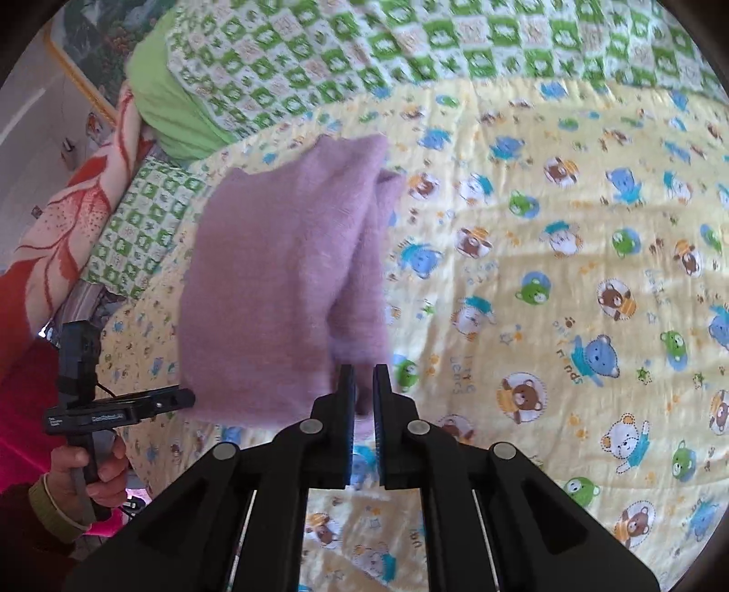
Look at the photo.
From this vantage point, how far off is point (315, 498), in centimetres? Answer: 15.4 cm
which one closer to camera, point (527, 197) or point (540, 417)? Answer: Point (540, 417)
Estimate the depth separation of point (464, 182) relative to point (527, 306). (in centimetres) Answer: 5.5 cm
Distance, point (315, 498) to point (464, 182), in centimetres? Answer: 26.6 cm
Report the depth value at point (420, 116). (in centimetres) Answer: 24.4 cm
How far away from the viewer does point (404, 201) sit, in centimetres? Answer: 23.0 cm
